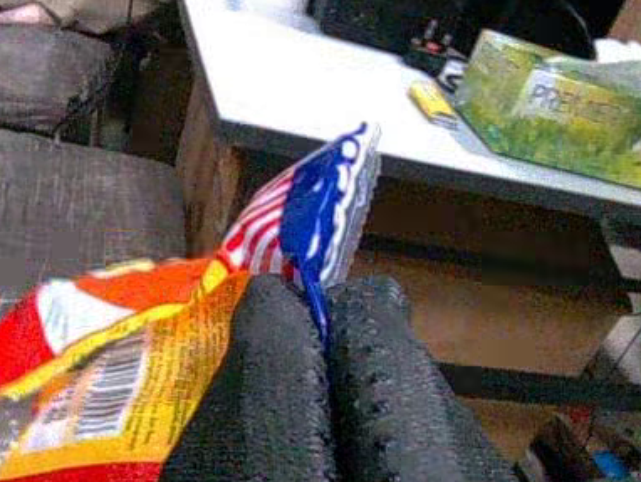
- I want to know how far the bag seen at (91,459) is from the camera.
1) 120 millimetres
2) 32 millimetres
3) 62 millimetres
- 1
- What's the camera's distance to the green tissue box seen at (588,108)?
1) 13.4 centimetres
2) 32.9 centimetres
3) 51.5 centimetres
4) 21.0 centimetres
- 3
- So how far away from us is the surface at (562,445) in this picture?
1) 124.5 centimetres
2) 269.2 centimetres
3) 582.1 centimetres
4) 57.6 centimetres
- 1
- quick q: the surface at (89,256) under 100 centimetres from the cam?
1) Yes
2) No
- 1
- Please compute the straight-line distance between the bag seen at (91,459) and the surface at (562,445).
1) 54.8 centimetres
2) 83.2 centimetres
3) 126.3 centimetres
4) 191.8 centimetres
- 3
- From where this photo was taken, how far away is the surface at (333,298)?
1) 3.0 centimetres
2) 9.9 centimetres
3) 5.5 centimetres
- 2
